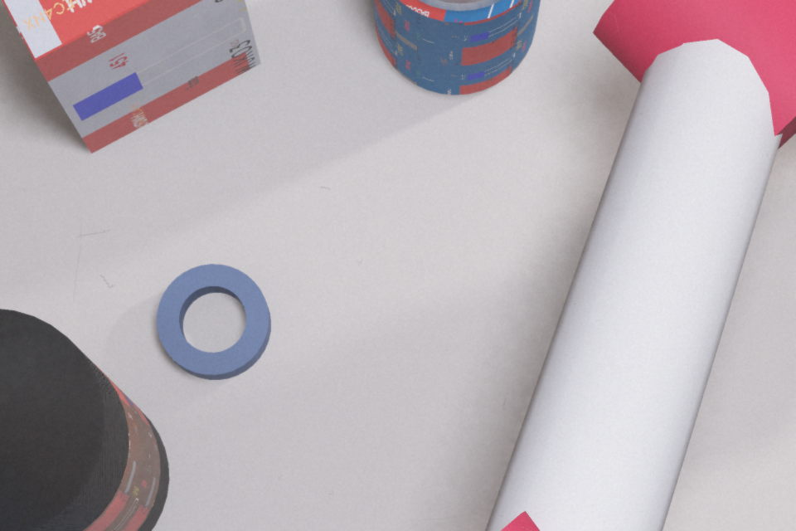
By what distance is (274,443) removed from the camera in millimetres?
1106

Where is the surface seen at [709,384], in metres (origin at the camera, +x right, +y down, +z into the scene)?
(0.150, 0.057, 1.109)

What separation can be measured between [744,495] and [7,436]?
1.350 ft

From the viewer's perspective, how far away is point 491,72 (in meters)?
1.103

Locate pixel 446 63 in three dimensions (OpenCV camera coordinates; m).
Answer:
(0.023, -0.094, 1.075)

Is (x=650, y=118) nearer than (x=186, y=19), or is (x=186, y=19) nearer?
(x=650, y=118)

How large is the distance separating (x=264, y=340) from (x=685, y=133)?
301 millimetres

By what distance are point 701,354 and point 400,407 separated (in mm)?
302

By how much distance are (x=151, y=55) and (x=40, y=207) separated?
5.08 inches

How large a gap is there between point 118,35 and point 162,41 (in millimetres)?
41

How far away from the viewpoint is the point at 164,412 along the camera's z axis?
43.68 inches

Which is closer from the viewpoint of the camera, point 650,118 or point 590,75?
point 650,118

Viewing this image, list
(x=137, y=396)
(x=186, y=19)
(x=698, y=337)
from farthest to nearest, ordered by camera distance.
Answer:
(x=137, y=396), (x=186, y=19), (x=698, y=337)

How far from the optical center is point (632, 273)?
831mm

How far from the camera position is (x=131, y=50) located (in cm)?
101.7

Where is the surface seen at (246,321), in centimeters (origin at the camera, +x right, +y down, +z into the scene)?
(-7.2, 2.7, 109.8)

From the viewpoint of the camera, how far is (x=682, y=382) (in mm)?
817

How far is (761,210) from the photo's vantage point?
1.124 m

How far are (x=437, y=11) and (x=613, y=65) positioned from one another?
161 millimetres

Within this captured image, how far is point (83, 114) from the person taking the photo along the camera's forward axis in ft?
3.502

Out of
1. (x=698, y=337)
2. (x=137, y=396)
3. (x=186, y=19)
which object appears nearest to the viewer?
(x=698, y=337)

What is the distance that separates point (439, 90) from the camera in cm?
112.4
